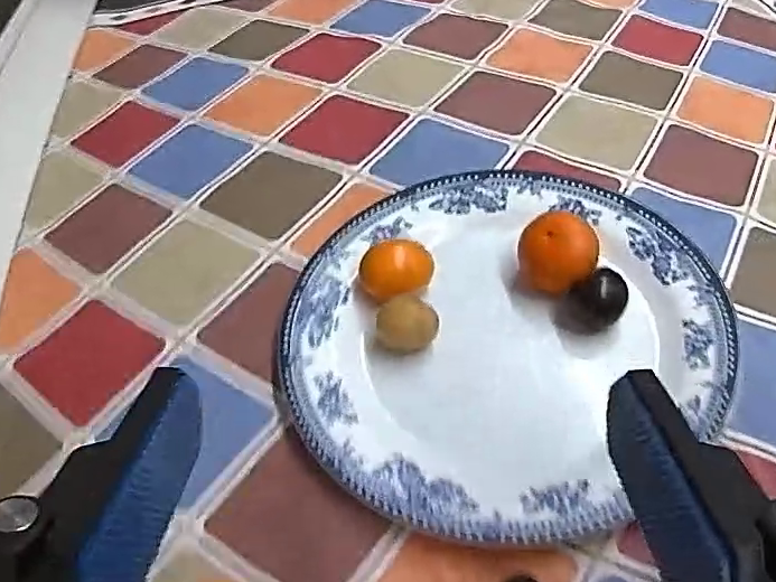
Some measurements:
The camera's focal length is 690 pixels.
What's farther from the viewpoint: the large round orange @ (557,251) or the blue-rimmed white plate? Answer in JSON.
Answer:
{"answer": "large round orange"}
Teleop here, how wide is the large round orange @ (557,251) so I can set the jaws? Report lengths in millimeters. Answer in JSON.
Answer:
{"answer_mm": 41}
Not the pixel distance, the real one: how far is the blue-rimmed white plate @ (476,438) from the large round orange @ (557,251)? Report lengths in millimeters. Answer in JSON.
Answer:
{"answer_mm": 99}
